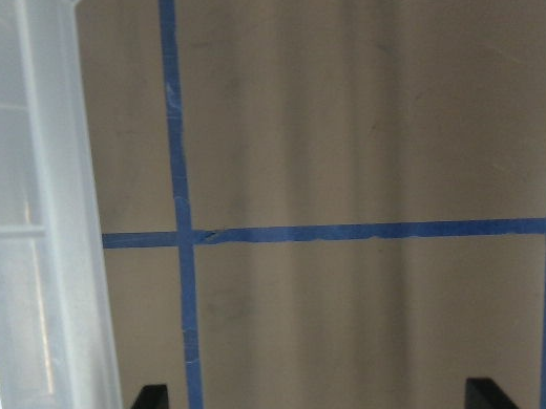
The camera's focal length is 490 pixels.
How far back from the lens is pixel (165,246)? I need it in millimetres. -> 316 millimetres
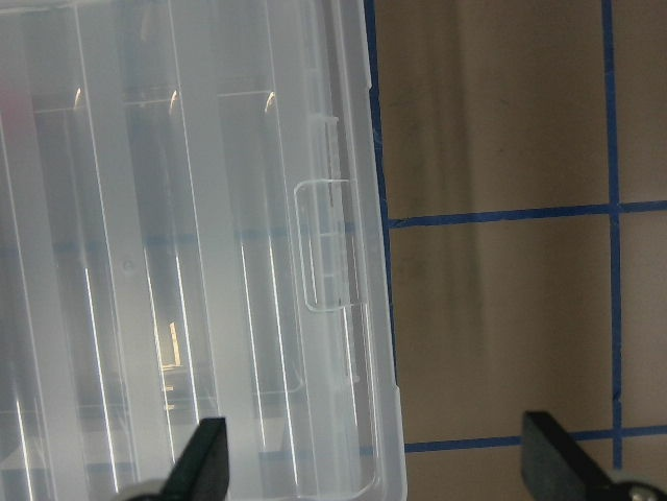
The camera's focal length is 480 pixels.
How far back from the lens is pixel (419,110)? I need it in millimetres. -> 480 millimetres
